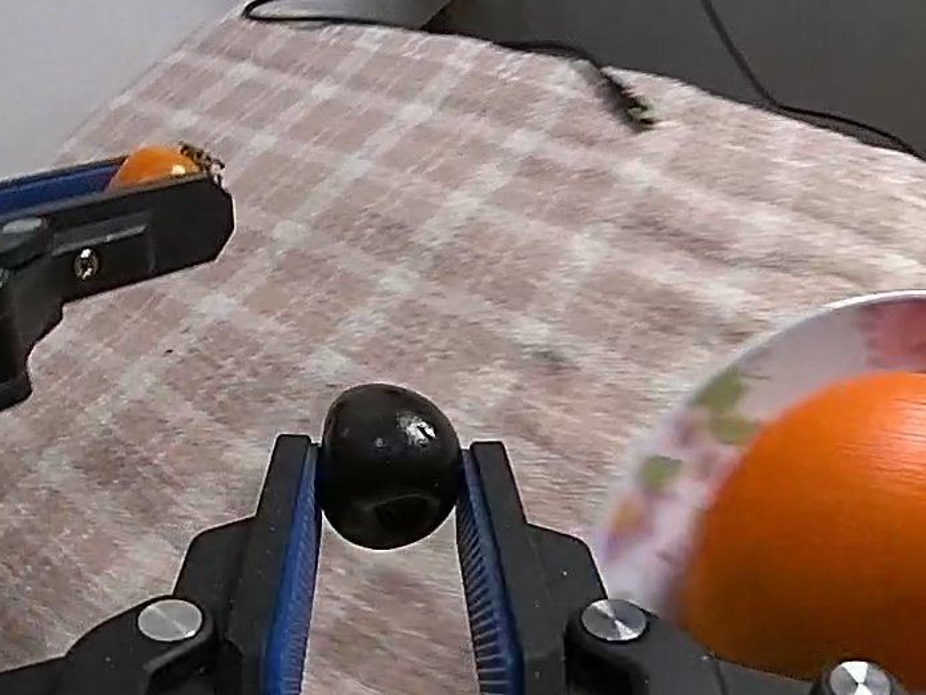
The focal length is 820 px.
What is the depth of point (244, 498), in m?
0.22
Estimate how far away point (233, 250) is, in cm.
29.3
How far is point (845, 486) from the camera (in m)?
0.12
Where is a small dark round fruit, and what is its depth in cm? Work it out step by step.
Location: (390, 465)
Edges: (317, 467), (461, 467)
Apparent size = 461 - 317 = 144 px
Physical size ≈ 2.0 cm
Distance from the camera = focal length · physical size / apparent size = 820 · 2.0 / 144 = 11.4 cm
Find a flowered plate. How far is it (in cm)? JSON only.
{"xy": [905, 333], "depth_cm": 17.5}
